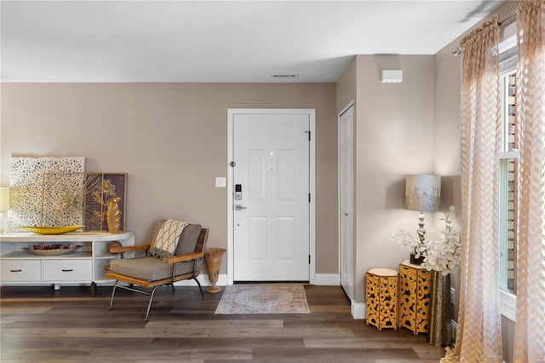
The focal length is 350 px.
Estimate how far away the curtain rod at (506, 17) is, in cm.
208.5
